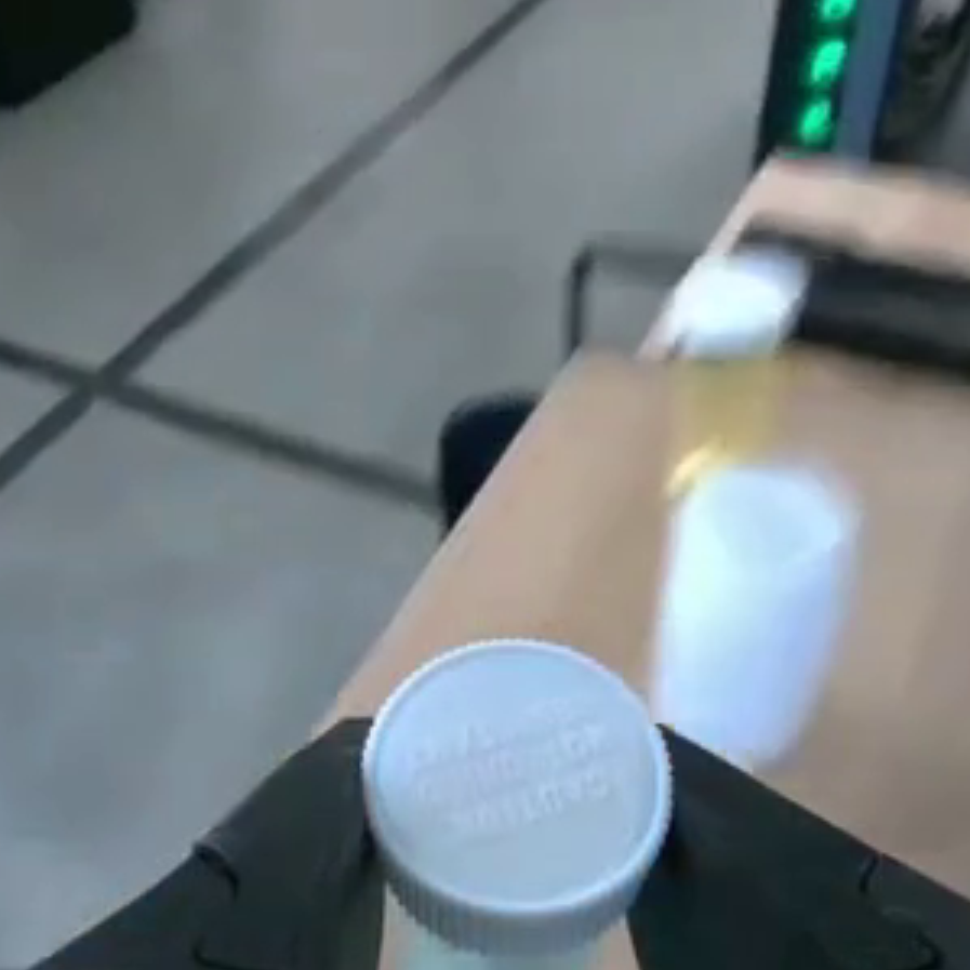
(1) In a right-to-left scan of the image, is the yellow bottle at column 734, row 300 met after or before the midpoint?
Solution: Before
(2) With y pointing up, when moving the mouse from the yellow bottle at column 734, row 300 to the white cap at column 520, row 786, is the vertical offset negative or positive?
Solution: Negative
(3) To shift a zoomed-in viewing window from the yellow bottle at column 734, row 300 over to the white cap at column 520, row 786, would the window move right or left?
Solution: Left
